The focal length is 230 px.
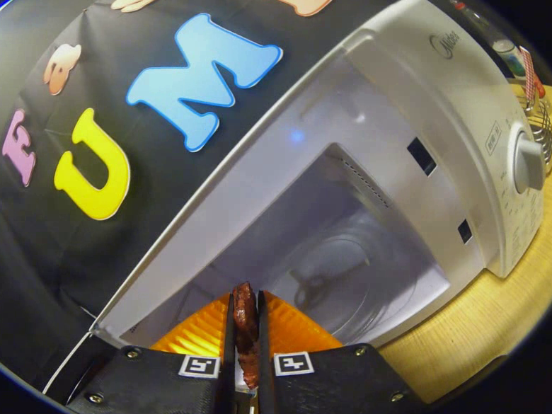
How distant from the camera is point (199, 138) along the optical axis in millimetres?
474

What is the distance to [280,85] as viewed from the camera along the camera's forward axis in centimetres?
42.6

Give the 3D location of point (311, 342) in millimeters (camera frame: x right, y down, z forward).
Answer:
(18, 68, 85)

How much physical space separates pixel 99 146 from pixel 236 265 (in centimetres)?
52.2

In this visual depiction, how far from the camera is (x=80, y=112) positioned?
1.456 feet

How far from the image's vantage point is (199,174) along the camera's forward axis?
50.0 centimetres

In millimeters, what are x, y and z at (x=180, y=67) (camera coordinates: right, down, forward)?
(-213, -378, 415)

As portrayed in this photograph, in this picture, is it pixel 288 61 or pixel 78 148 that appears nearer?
pixel 288 61

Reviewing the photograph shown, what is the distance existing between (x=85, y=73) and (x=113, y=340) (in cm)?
79.6

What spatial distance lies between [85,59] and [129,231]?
0.67m

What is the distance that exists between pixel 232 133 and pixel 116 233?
455mm

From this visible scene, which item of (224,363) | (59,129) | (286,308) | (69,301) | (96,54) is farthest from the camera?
(69,301)

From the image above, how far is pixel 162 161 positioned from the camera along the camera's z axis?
49.2 cm

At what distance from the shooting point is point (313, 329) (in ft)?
0.31

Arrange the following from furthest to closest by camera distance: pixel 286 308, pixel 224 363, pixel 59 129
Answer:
pixel 59 129, pixel 286 308, pixel 224 363

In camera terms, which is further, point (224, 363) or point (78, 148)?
point (78, 148)

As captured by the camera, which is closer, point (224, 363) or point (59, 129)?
point (224, 363)

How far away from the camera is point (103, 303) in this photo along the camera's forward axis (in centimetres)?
58.1

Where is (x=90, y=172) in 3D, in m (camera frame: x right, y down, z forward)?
(-0.518, -0.111, 0.495)

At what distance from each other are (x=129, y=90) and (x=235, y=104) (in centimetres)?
29.9

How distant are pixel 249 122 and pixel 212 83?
137 millimetres

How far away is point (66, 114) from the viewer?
0.44 meters

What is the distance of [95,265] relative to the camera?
0.56 m
